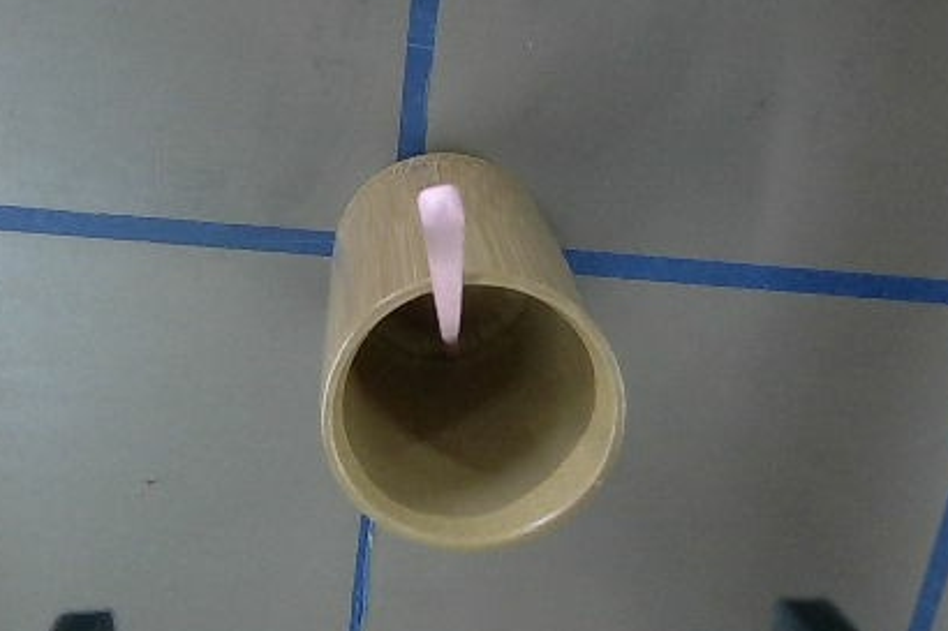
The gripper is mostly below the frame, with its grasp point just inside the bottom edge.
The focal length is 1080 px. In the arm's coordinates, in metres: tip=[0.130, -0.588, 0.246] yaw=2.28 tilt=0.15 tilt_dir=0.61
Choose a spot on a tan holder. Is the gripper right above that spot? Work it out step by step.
Tan holder: at (463, 449)
Going straight down, the gripper lands at: (400, 220)
Offset right in the image ≈ 0.017 m
Offset up in the image ≈ -0.054 m
Image right, in the arm's axes = (cos(yaw), sin(yaw)) = (cos(2.28), sin(2.28)) = (-0.651, 0.759)
Image up, in the arm's axes = (-sin(yaw), cos(yaw)) = (-0.759, -0.651)
Move = offset right * image right + offset up * image up = 0.017 * (-0.651, 0.759) + (-0.054) * (-0.759, -0.651) = (0.030, 0.048) m
Target = tip + move = (0.130, -0.588) + (0.030, 0.048) = (0.160, -0.540) m
Distance to move = sqrt(0.030^2 + 0.048^2) = 0.057 m
Lined up (within 0.02 m)? 0.057 >= 0.02, so no
